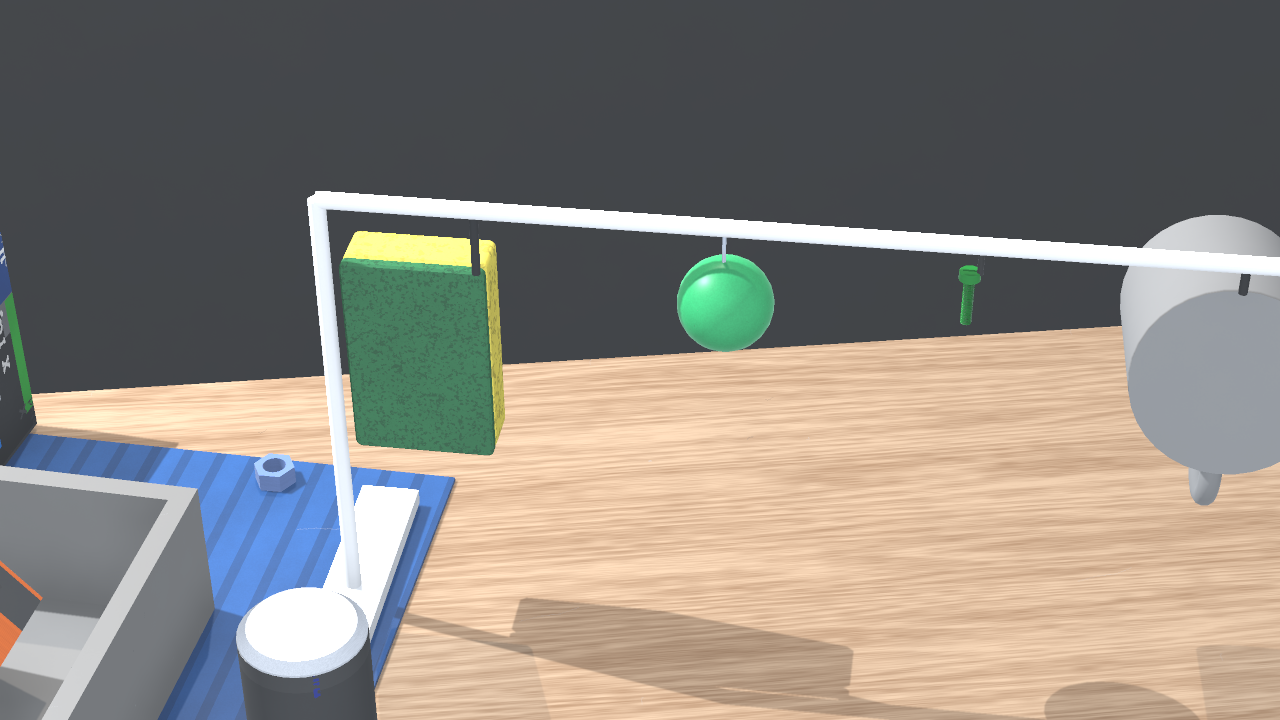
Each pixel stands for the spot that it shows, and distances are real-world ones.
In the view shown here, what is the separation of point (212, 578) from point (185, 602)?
62 mm

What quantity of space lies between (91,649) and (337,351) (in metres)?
0.172

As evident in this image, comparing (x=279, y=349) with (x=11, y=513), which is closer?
(x=11, y=513)

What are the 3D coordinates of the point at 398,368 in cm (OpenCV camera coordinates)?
(-11.1, 0.4, 104.9)

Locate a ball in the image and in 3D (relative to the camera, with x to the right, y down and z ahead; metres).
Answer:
(725, 303), at (0.037, -0.024, 0.983)

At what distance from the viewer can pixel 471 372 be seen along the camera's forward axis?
1.044m

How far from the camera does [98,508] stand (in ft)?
3.589

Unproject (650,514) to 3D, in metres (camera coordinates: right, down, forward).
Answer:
(0.005, 0.081, 1.196)

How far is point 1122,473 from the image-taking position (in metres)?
1.223

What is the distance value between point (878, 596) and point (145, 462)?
400 mm

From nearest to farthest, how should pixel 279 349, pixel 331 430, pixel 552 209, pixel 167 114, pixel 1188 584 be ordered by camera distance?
pixel 552 209 → pixel 331 430 → pixel 1188 584 → pixel 167 114 → pixel 279 349

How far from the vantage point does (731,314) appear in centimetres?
98.4

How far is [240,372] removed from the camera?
1.597m

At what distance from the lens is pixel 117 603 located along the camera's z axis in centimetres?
102.1

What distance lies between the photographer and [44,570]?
1.124 m

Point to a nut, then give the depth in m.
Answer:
(275,472), 1.206 m

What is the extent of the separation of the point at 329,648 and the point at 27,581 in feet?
0.936

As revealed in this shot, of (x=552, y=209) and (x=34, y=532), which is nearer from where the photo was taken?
(x=552, y=209)

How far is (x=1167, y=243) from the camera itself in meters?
1.043
